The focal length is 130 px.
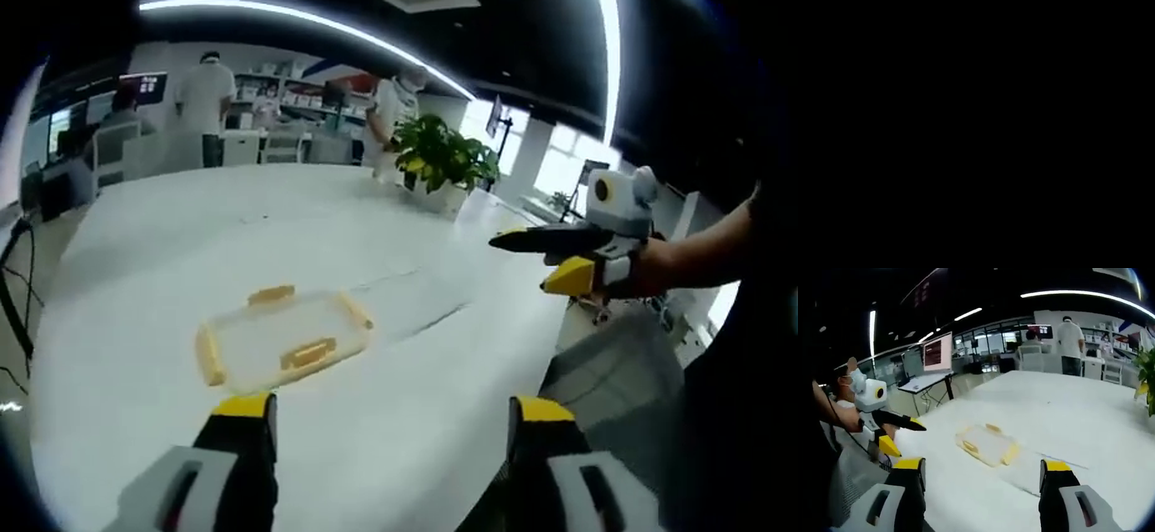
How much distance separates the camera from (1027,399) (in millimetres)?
567

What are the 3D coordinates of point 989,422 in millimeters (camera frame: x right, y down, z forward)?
(39, 79, 450)

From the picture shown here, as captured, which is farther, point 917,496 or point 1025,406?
point 1025,406

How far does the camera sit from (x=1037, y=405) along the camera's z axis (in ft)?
1.621

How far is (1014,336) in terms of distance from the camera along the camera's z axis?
455.6 cm

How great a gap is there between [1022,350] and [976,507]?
2486 mm

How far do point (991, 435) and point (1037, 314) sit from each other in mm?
5370

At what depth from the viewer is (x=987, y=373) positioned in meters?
4.759

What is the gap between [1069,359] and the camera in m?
1.838

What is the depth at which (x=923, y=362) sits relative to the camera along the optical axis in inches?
34.42

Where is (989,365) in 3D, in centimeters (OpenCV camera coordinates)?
(44.5, -136.5, 485.2)

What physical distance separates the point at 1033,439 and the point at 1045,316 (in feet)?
17.288

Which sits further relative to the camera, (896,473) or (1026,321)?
(1026,321)

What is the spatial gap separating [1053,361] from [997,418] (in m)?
1.184

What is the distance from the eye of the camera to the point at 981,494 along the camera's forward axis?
20.4 cm

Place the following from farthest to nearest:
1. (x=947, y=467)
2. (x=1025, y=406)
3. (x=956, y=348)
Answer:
(x=956, y=348) > (x=1025, y=406) > (x=947, y=467)

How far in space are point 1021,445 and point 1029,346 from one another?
88.75 inches

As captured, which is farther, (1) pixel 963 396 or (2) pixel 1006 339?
(2) pixel 1006 339

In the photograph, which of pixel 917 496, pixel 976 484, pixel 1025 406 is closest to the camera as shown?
pixel 917 496

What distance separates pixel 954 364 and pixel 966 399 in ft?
14.978

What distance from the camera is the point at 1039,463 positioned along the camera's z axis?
24.5cm

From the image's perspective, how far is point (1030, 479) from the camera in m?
0.213

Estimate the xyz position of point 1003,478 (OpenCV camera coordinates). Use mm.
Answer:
(55, 169, 233)
